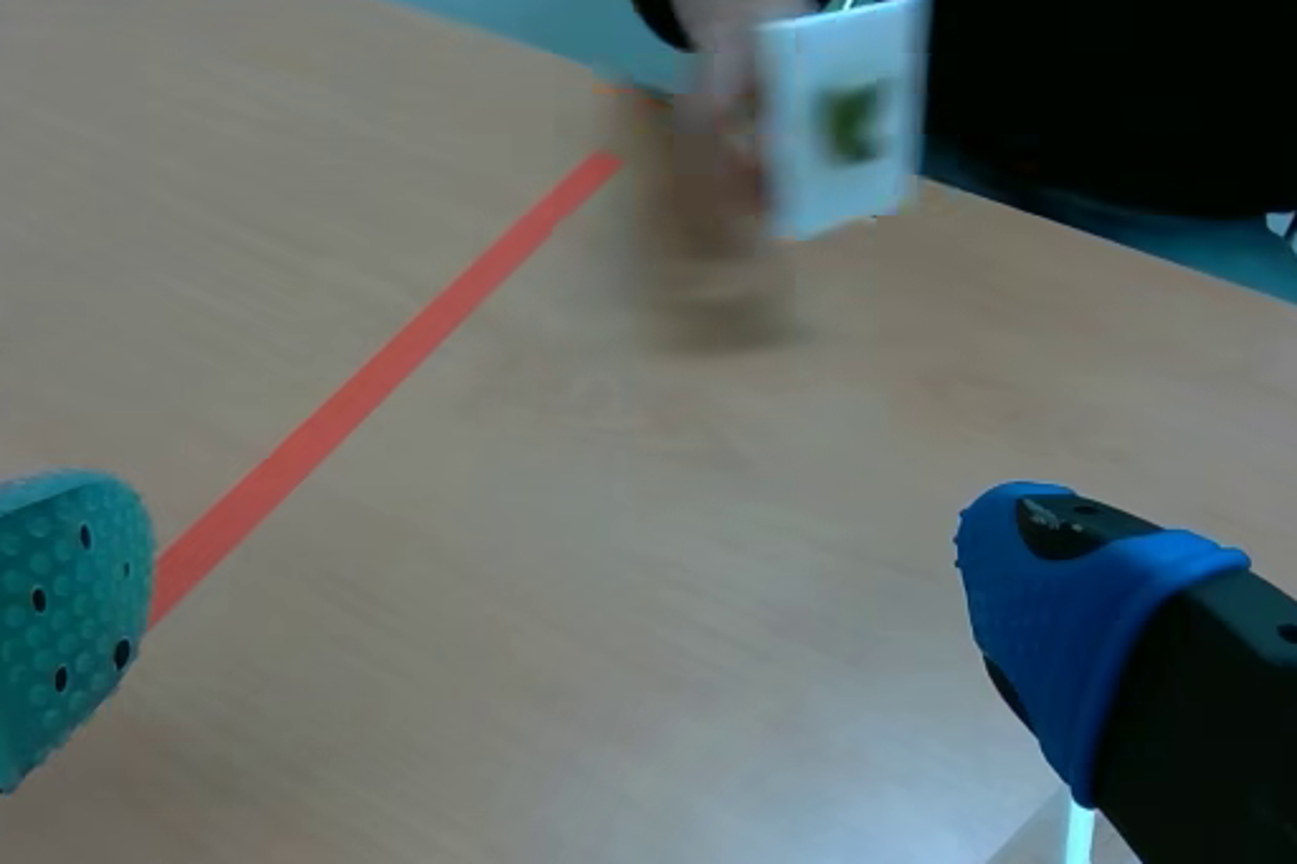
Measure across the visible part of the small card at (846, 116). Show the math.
Real span ≈ 8.6 cm
Opposite edges: (842, 12), (851, 219)
Apparent span = √((851 − 842)² + (219 − 12)²) = 207 px
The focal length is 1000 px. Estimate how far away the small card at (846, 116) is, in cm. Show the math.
Depth = focal length × real span / apparent span = 1000 × 8.6 / 207 = 41.5 cm
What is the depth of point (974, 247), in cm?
55.7
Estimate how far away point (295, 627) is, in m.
0.356
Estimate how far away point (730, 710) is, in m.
0.353
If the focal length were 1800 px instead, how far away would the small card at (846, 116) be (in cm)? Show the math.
Depth = focal length × real span / apparent span = 1800 × 8.6 / 207 = 74.8 cm
